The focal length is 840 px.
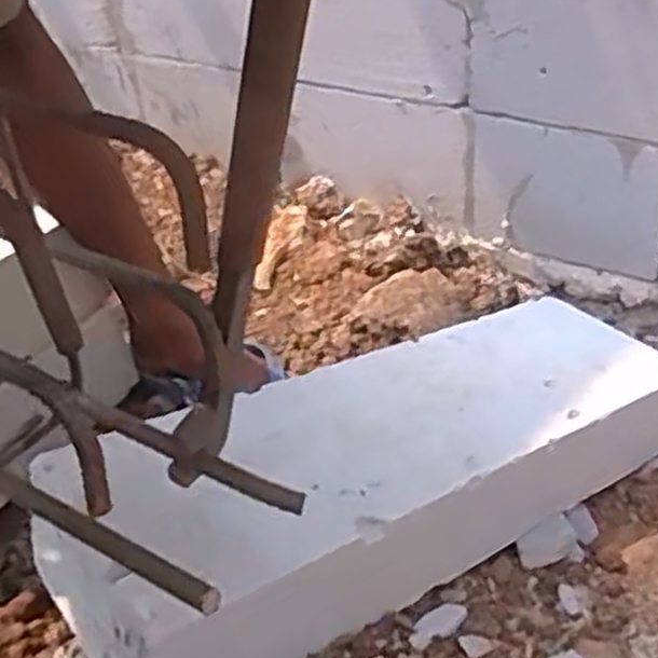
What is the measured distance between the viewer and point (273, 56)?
15.09 inches

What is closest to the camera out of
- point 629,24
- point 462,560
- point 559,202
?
point 462,560

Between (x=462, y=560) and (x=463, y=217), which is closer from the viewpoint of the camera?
(x=462, y=560)

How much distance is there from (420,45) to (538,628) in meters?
0.705

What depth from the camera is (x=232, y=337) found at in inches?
19.68

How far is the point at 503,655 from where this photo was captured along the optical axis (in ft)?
2.136

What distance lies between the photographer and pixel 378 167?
1.195 metres

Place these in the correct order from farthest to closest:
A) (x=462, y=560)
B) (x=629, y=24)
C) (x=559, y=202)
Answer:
(x=559, y=202) > (x=629, y=24) > (x=462, y=560)

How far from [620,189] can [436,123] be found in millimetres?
262

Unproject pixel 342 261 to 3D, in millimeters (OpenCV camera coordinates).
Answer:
(19, -92, 1136)

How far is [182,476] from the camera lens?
54.7 cm

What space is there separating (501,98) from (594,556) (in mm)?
559

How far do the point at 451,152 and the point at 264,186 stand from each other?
73.6 centimetres

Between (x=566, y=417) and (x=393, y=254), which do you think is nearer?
(x=566, y=417)

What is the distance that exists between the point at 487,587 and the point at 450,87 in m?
0.627

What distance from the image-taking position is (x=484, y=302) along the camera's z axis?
1121mm

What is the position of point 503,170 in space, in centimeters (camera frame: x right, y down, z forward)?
(23.1, -21.0, 108.8)

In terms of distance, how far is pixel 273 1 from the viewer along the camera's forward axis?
14.46 inches

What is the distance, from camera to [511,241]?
3.780ft

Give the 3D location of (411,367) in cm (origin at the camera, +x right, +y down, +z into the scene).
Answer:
(8.2, 3.7, 83.1)

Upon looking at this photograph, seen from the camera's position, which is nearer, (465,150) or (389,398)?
(389,398)

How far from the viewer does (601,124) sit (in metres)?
0.967

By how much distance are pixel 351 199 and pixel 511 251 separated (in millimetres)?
256
